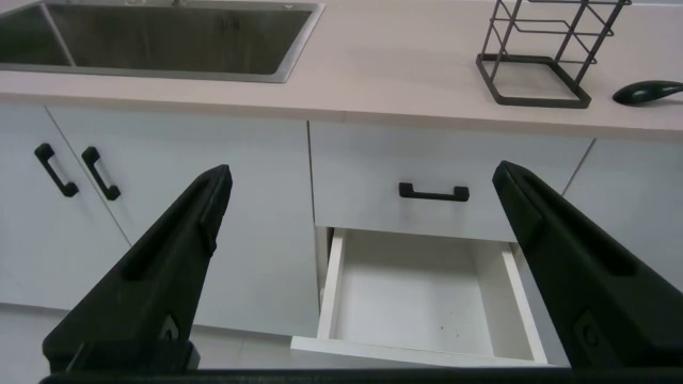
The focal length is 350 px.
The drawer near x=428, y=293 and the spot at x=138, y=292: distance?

approx. 677 millimetres

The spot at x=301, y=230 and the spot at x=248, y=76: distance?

approx. 262 millimetres

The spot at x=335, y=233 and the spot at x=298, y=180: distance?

approx. 144 millimetres

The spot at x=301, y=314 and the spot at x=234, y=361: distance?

approx. 282 millimetres

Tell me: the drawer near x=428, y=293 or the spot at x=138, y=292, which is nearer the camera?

the spot at x=138, y=292

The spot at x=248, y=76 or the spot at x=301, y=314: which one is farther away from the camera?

the spot at x=301, y=314

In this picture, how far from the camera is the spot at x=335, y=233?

approx. 628 millimetres

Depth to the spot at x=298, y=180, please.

approx. 529 millimetres

